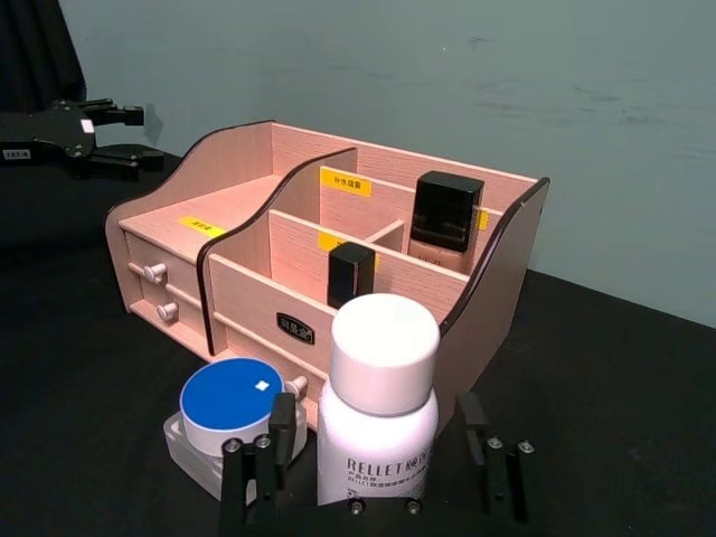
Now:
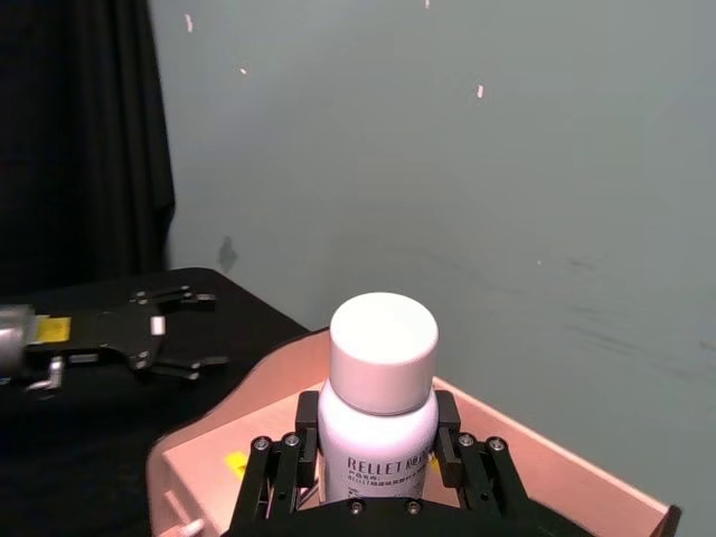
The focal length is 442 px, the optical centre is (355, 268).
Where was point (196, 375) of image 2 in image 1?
[135, 163]
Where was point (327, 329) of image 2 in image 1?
[258, 123]
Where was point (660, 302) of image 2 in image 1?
[543, 57]
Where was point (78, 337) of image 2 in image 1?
[9, 136]
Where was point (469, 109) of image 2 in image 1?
out of view
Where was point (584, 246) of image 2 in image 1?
[480, 20]
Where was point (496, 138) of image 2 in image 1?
out of view
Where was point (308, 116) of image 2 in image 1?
out of view
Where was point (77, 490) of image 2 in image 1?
[45, 291]
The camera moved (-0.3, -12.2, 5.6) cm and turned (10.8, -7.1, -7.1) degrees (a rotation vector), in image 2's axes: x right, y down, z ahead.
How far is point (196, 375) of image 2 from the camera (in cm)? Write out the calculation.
In image 1: (135, 163)
Lens distortion: small
With the camera's turn undone = (135, 163) rotated by (-10.8, 7.1, 7.1) degrees = (213, 230)
Disparity in y = 230 - 375 = -145 px
Pixels from centre = 230 - 268 = -38 px
Depth = (focal length × move down - pixels from centre × move ahead) / disparity = (442 × (-12.2) - (-38) × 5.6) / (-145) = (-5392.4 - (-212.8)) / (-145) = -5179.6 / (-145) = 35.7 cm
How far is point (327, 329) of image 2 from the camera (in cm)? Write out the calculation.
In image 1: (258, 123)
Lens distortion: small
With the camera's turn undone = (258, 123) rotated by (-10.8, 7.1, 7.1) degrees = (330, 206)
Disparity in y = 206 - 329 = -123 px
Pixels from centre = 206 - 268 = -62 px
Depth = (focal length × move down - pixels from centre × move ahead) / disparity = (442 × (-12.2) - (-62) × 5.6) / (-123) = (-5392.4 - (-347.2)) / (-123) = -5045.2 / (-123) = 41.0 cm
